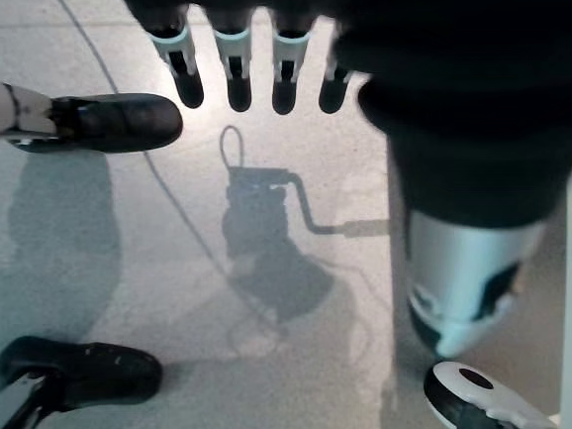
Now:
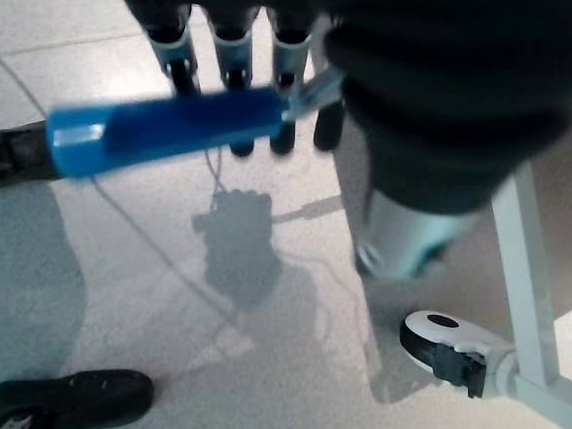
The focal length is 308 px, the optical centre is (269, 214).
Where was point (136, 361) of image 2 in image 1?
[151, 344]
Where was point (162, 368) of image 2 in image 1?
[175, 356]
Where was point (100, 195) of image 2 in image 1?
[150, 175]
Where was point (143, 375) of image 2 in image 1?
[155, 359]
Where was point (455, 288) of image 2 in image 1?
[496, 344]
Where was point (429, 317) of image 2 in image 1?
[460, 371]
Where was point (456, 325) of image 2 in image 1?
[490, 387]
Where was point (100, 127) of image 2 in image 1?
moved
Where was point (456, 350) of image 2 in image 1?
[488, 414]
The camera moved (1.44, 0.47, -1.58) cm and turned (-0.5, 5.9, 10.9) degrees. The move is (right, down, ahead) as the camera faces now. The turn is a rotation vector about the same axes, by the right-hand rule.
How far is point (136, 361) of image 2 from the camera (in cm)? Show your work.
Match in image 1: (151, 344)
Lens distortion: small
Corrected for the turn = (151, 344) rotated by (0.5, -5.9, -10.9) degrees = (142, 370)
Disparity in y = 370 − 361 = 9 px, too small to triangulate
Depth ≈ 42.1 cm
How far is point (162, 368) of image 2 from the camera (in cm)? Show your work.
Match in image 1: (175, 356)
Lens distortion: small
Corrected for the turn = (175, 356) rotated by (0.5, -5.9, -10.9) degrees = (169, 376)
Disparity in y = 376 − 368 = 8 px, too small to triangulate
Depth ≈ 43.1 cm
